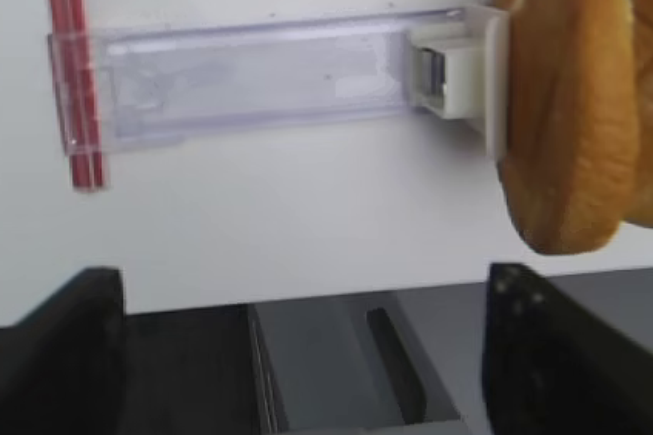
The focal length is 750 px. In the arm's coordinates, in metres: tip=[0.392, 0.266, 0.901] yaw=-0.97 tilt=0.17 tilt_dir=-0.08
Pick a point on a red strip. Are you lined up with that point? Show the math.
Red strip: pixel (74, 64)
Where the gripper would land: (256, 130)
Gap right in the image ≈ -0.058 m
Gap up in the image ≈ 0.023 m
Image right, in the arm's axes = (cos(yaw), sin(yaw)) = (cos(-0.97), sin(-0.97)) = (0.565, -0.825)
Image up, in the arm's axes = (-sin(yaw), cos(yaw)) = (0.825, 0.565)
Move = gap right * image right + gap up * image up = -0.058 * (0.565, -0.825) + 0.023 * (0.825, 0.565) = (-0.014, 0.061) m
Target = tip + move = (0.392, 0.266) + (-0.014, 0.061) = (0.378, 0.327) m
Distance to move = sqrt((-0.014)^2 + 0.061^2) = 0.063 m
Lined up (within 0.02 m)? 0.063 >= 0.02, so no
